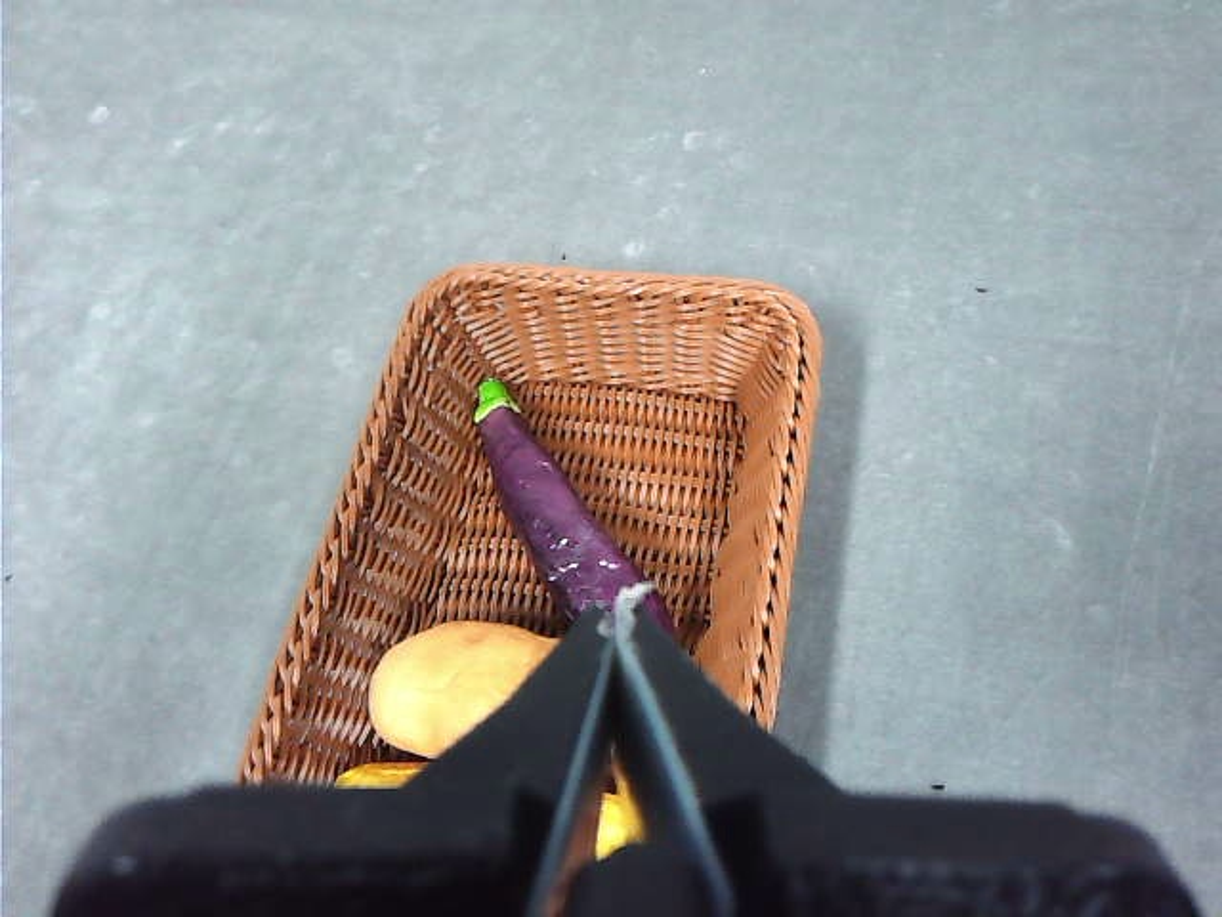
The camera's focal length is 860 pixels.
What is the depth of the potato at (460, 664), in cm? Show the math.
True span: about 6.2 cm
Endpoints: (379, 732), (508, 625)
Apparent span = sqrt((508 - 379)^2 + (732 - 625)^2) = 168 px
Depth = focal length * true span / apparent span = 860 * 6.2 / 168 = 31.7 cm
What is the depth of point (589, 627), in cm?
11.6
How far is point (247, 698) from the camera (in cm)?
40.0
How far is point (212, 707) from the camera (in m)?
0.40
